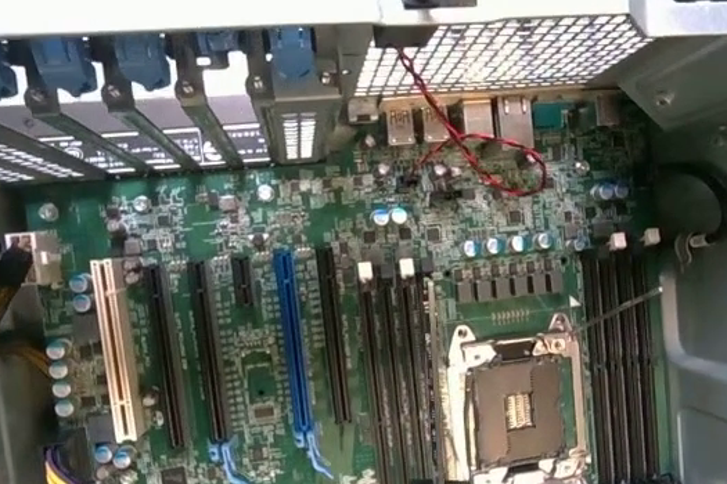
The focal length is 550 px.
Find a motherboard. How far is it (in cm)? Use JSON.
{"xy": [284, 343], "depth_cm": 26.9}
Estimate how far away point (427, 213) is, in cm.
28.6
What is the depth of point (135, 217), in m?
0.262
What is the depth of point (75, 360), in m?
0.259
